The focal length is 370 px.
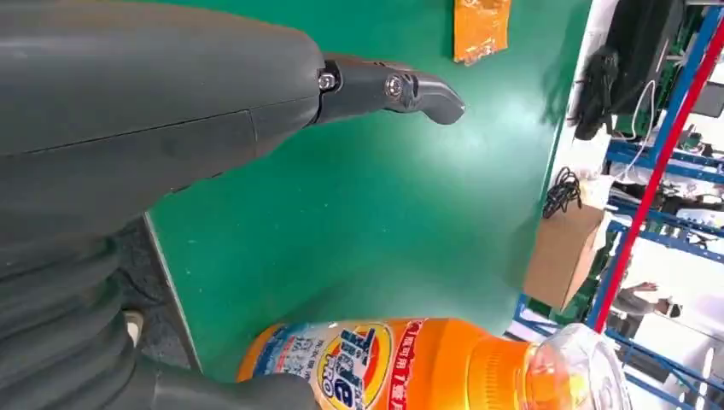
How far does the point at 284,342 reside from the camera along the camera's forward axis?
12.13 inches

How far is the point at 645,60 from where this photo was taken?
0.748 meters

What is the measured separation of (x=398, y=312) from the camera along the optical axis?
52.8 cm

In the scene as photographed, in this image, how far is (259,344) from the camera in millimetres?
329

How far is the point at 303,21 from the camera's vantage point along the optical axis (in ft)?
0.884

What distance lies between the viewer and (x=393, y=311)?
1.690 ft

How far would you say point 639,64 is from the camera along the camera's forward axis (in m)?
0.748
